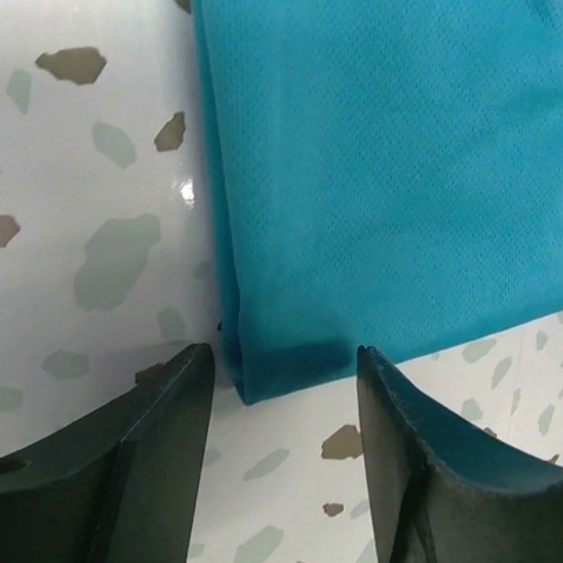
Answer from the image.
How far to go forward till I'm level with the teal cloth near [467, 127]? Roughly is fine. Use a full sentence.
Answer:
The approach depth from the fingertips to the teal cloth near [467, 127] is about 6 cm.
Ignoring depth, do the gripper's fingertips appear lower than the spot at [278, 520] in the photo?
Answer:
Nope.
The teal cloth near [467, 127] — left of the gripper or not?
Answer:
nope
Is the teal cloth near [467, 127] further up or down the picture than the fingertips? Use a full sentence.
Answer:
The teal cloth near [467, 127] is further up in the picture.
